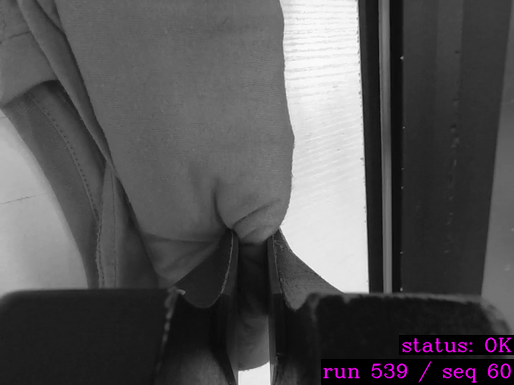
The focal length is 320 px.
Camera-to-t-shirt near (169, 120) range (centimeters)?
About 11.5 cm.
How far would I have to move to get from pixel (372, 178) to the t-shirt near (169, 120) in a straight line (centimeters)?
About 16.4 cm.
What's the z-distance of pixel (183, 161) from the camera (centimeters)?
About 11.9 cm.
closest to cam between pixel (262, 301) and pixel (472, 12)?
Pixel (262, 301).
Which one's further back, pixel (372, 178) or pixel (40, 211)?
Pixel (372, 178).
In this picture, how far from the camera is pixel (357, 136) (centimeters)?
About 21.3 cm.
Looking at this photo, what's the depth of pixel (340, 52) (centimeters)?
About 19.1 cm.
